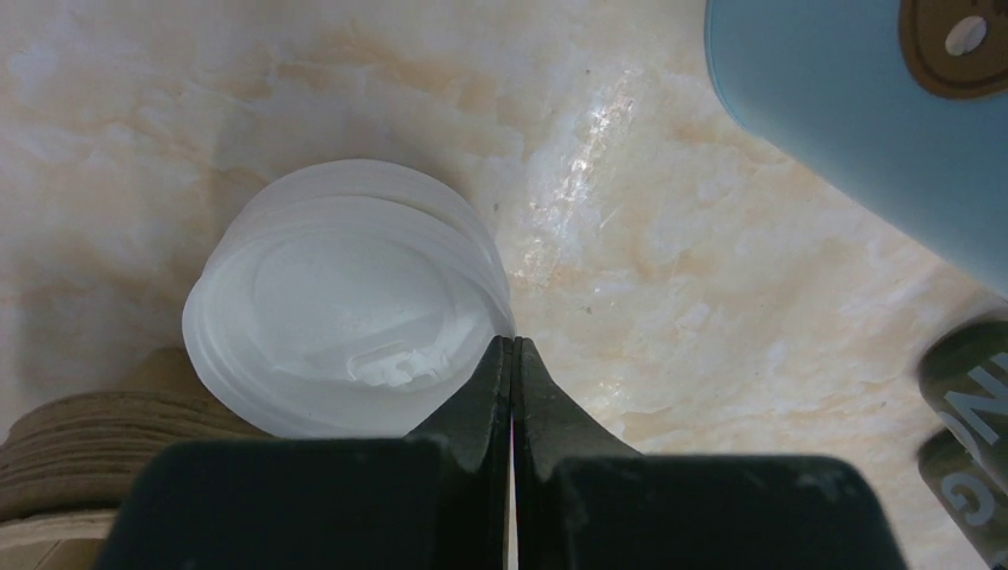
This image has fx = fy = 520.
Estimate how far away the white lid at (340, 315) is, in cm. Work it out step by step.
True span ≈ 8.8 cm
Opposite edges: (234, 411), (444, 224)
Span in the image = √((444 − 234)² + (411 − 224)²) = 281 px
Distance from the camera = focal length × true span / span in the image = 520 × 8.8 / 281 = 16.3 cm
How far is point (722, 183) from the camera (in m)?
0.20
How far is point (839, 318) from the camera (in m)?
0.26
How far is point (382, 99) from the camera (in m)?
0.15
